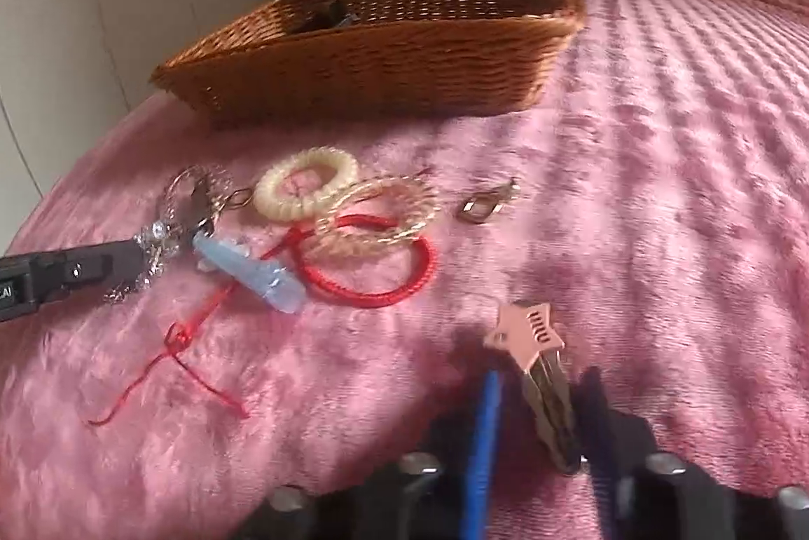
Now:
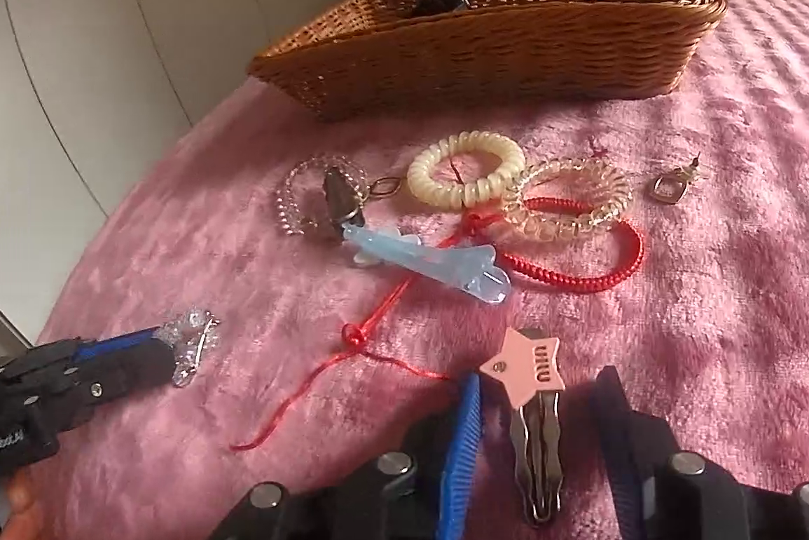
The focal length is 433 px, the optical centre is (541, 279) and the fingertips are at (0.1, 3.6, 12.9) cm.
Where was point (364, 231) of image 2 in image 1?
[210, 239]
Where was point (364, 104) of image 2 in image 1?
[250, 113]
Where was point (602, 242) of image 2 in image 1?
[399, 259]
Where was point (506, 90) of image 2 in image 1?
[369, 105]
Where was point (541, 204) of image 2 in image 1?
[355, 220]
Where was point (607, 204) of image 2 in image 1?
[406, 223]
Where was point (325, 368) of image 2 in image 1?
[158, 360]
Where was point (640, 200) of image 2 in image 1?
[448, 218]
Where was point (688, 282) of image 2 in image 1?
[469, 304]
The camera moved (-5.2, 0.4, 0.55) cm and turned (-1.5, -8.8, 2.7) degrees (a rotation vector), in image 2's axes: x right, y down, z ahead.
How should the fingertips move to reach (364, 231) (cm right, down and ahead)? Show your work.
In image 1: (210, 239)
Lens distortion: too large to triangulate
Depth by eye ≈ 16.3 cm
Right of the camera ≈ -7.1 cm
Down from the camera ≈ -1.9 cm
Offset = (right, down, depth) - fingertips = (-7.1, -1.9, 16.3) - (0.1, 3.6, 12.9) = (-7.2, -5.5, 3.4) cm
If I closed now, would that point be between the fingertips? no
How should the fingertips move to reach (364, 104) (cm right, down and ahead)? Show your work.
In image 1: (250, 113)
Lens distortion: too large to triangulate
Depth by eye ≈ 23.6 cm
Right of the camera ≈ -10.9 cm
Down from the camera ≈ -10.8 cm
Offset = (right, down, depth) - fingertips = (-10.9, -10.8, 23.6) - (0.1, 3.6, 12.9) = (-11.0, -14.4, 10.7) cm
If I closed now, would that point be between the fingertips? no
